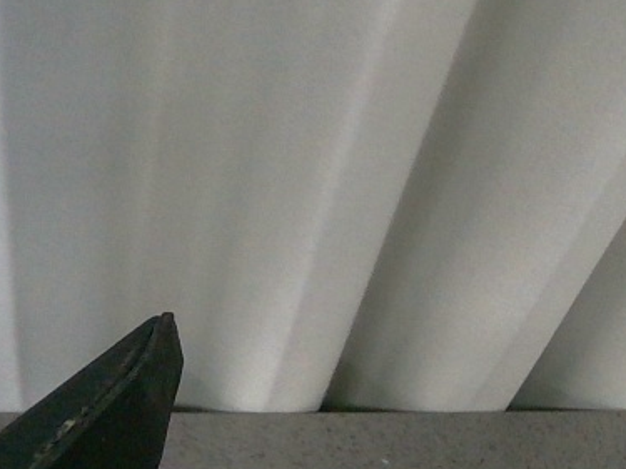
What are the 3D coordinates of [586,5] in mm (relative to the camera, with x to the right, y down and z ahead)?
(135, -113, 312)

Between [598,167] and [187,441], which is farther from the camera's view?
[187,441]

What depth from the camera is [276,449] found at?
0.482m

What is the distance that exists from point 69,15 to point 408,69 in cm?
15.1

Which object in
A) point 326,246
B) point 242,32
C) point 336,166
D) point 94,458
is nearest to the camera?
point 94,458

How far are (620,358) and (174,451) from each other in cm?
33.6

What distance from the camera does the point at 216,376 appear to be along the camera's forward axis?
0.470 metres

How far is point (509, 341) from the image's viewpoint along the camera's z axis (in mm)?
436

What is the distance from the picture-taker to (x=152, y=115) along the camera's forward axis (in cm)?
33.0

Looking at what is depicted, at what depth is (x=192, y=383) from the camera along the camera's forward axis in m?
0.473

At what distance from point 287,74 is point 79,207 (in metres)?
0.124

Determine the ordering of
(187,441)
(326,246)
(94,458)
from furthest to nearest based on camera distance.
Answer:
1. (187,441)
2. (326,246)
3. (94,458)

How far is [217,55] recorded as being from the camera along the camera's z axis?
32.0 centimetres

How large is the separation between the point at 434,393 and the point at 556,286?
0.141 meters

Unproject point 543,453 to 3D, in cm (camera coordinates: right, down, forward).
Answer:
(18.5, 17.6, 52.5)

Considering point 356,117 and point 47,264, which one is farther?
point 47,264

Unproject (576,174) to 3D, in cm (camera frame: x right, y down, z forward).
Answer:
(14.8, -3.4, 36.0)

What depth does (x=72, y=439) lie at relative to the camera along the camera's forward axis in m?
0.076

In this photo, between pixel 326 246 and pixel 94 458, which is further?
pixel 326 246

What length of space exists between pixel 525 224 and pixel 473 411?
8.54 inches

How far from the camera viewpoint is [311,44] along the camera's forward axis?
0.312 meters

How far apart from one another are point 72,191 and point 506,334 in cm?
27.7

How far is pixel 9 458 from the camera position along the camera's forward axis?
0.073m
